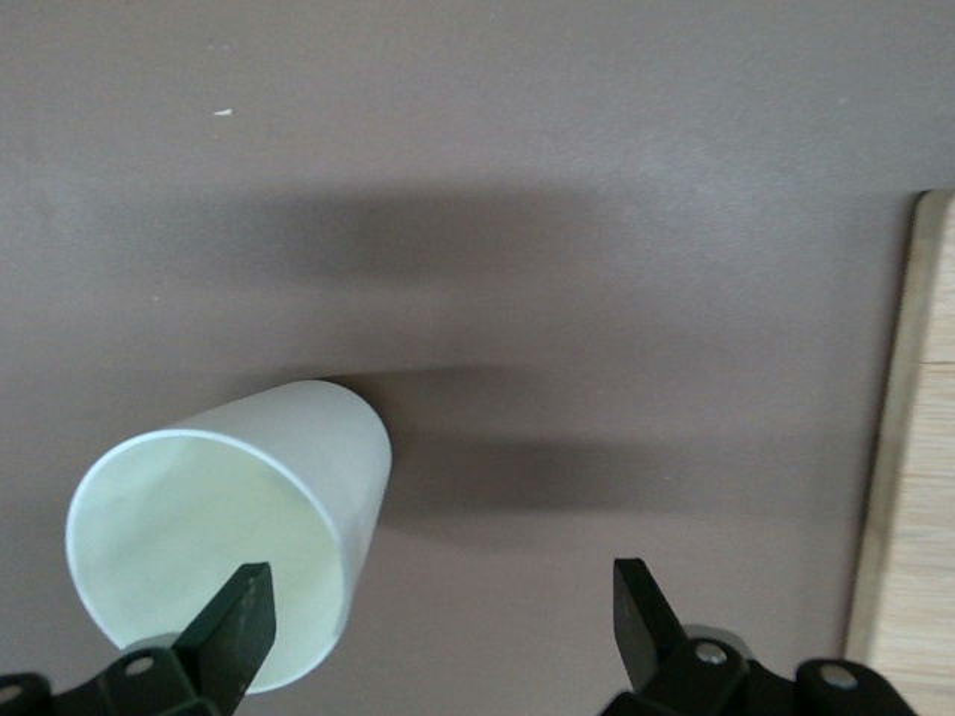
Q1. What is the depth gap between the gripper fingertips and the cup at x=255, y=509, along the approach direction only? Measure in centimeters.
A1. 4.4 centimetres.

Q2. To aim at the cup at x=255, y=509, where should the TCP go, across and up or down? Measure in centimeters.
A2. 7.0 centimetres left, 0.1 centimetres up.

